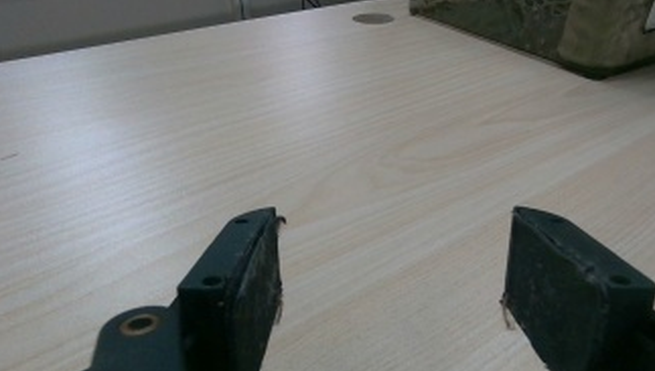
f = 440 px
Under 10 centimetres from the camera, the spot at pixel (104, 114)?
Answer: no
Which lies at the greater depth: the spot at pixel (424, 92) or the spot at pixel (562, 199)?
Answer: the spot at pixel (424, 92)
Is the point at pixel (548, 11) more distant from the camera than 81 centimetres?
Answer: no
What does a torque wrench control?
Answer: How tightly a fastener is turned.
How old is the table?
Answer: I can't tell from the photo.
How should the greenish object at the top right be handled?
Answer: Approach it slowly and grip it gently, since most of it is out of view.
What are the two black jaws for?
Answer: They close together to grip and hold objects.
